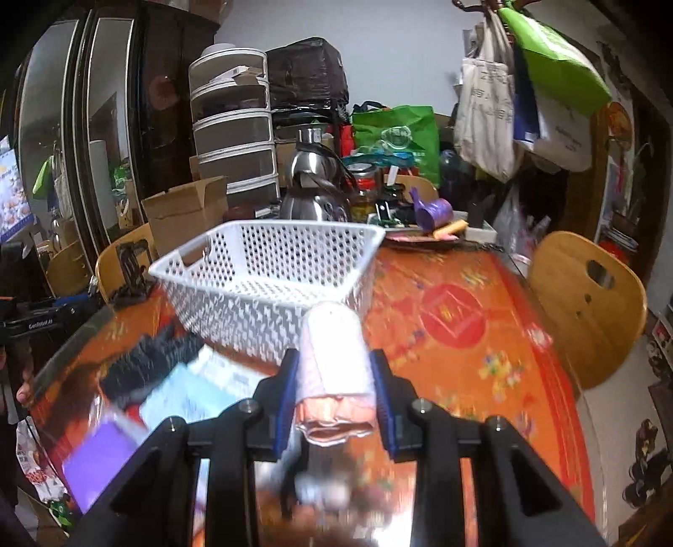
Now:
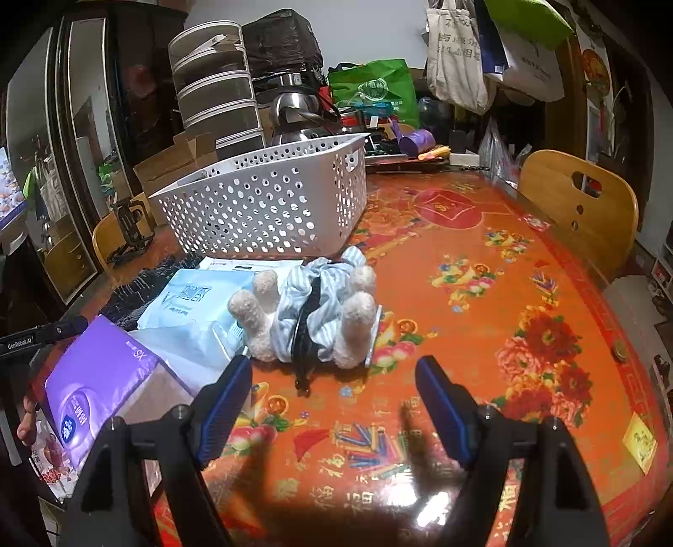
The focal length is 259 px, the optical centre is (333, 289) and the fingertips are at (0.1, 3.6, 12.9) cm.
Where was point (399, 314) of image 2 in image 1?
[378, 459]
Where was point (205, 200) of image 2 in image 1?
[205, 303]
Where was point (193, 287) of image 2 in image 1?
[193, 403]
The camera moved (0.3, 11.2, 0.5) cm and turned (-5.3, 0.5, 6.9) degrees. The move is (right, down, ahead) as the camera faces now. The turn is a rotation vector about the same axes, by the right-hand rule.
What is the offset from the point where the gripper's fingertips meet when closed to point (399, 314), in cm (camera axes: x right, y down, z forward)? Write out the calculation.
Match in image 1: (378, 459)
Lens distortion: too large to triangulate
Depth by eye: about 20.9 cm
Right of the camera = (x - centre x) * depth / focal length = (399 - 333) * 20.9 / 259 = 5.3 cm
Down from the camera = (y - centre y) * depth / focal length = (314 - 289) * 20.9 / 259 = 2.0 cm
From the fingertips = (right, down, depth) - fingertips = (5.3, 2.0, 20.9) - (0.1, 3.6, 12.9) = (5.2, -1.6, 8.0) cm
Between the fingers? no
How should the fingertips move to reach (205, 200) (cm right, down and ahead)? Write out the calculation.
Match in image 1: (205, 303)
Lens distortion: too large to triangulate
Depth by eye: about 26.2 cm
Right of the camera: about -14.8 cm
Down from the camera: about -10.3 cm
From the fingertips = (right, down, depth) - fingertips = (-14.8, -10.3, 26.2) - (0.1, 3.6, 12.9) = (-14.9, -13.9, 13.3) cm
Between the fingers? no
